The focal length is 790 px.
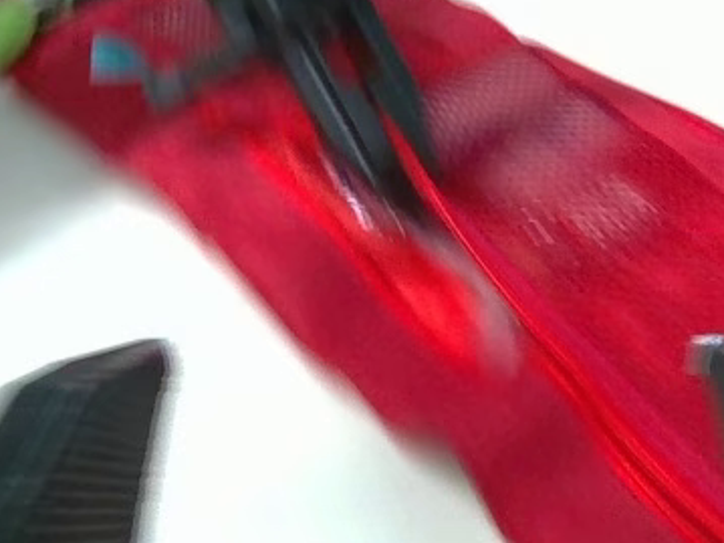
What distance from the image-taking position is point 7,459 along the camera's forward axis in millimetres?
65

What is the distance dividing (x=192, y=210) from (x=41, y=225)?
56 millimetres

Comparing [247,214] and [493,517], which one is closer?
[493,517]

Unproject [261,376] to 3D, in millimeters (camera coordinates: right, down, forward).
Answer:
(-31, 32, 239)

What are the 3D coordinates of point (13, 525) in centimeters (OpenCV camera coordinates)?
(-2.7, 2.0, 6.0)

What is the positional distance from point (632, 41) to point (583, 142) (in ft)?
0.310

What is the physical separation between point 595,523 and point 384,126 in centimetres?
14.8

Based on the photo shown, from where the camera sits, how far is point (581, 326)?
0.238m

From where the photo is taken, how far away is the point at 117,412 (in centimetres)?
8.0

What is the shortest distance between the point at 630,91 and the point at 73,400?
29.7cm

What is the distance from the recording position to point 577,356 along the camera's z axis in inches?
9.04

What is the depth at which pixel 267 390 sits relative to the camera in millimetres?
235

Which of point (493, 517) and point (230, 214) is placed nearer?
point (493, 517)

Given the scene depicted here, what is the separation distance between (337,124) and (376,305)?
6.5cm

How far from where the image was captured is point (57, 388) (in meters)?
0.075

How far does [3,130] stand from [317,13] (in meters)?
0.148

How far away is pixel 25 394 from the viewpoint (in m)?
0.074

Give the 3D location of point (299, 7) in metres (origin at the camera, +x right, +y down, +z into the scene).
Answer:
(-0.020, -0.085, 0.257)

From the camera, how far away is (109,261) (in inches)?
10.72

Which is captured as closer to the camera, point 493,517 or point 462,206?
point 493,517

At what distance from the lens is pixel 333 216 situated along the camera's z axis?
0.271 metres
